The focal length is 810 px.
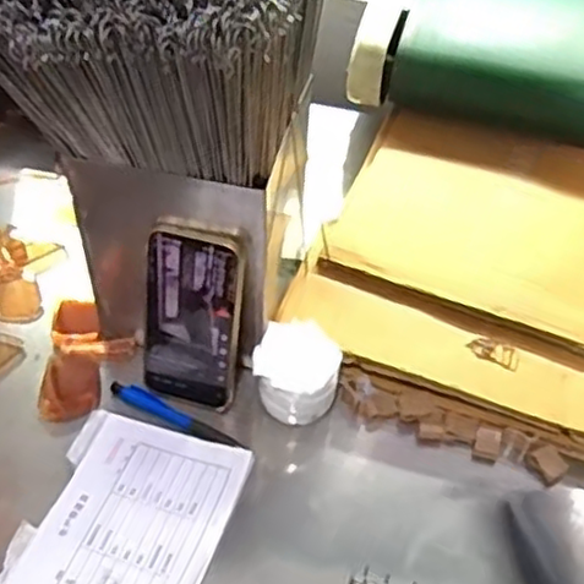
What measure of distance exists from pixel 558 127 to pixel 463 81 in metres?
0.11

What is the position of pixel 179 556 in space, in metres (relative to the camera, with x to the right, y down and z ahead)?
(-0.081, 0.190, 0.578)

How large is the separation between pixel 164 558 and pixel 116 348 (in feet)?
0.70

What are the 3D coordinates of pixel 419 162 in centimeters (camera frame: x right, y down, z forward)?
(13.2, -13.5, 84.1)

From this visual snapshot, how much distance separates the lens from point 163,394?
26.96 inches

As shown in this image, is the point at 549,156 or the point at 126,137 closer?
the point at 126,137

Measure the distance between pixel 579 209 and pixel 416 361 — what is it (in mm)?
256

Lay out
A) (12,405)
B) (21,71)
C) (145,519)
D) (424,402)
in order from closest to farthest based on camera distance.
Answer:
(21,71) < (145,519) < (424,402) < (12,405)

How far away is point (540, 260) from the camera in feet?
2.44

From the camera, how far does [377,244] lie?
29.71 inches

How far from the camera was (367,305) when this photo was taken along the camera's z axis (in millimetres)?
716

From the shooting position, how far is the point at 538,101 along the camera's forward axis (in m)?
0.85

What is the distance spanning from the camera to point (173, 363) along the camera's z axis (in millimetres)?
657

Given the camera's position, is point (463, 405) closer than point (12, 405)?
Yes

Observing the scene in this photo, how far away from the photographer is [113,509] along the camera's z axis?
1.983ft

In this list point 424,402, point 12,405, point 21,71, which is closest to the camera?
point 21,71

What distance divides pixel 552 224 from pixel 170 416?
0.40 m

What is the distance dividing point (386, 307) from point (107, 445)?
266 mm

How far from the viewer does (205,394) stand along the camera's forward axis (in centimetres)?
66.3

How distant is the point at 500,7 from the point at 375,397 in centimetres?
47.0

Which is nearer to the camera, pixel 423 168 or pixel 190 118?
pixel 190 118

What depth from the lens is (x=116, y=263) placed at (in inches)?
30.97

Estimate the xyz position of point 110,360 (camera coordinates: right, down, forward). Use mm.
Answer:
(-161, 61, 712)
